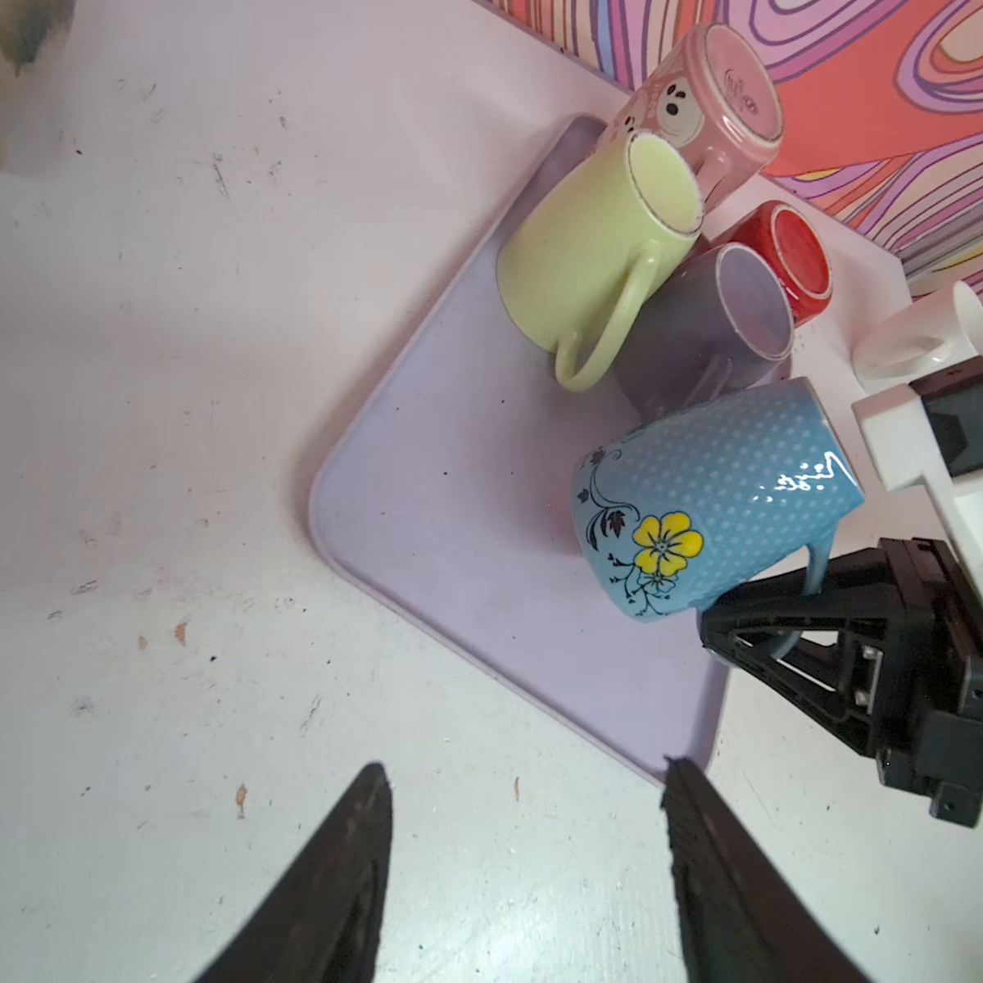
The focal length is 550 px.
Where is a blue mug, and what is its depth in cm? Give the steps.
Pixel: (729, 486)
Edge pixels: (584, 551), (849, 469)
Span in the image = sqrt((849 - 584)**2 + (551 - 469)**2) = 277 px
Real span ~ 10.0 cm
Depth = focal length * real span / span in the image = 550 * 10.0 / 277 = 19.9 cm
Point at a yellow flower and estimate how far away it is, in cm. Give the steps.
Pixel: (668, 541)
Edge pixels: (635, 563), (689, 526)
Span in the image = sqrt((689 - 635)**2 + (563 - 526)**2) = 65 px
Real span ~ 2.5 cm
Depth = focal length * real span / span in the image = 550 * 2.5 / 65 = 21.2 cm
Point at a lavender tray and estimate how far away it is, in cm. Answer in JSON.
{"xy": [439, 520], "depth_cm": 27.8}
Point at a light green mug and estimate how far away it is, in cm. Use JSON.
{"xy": [609, 233], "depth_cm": 27.7}
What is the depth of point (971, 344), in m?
0.493
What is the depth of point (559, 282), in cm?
30.6
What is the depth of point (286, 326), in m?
0.263
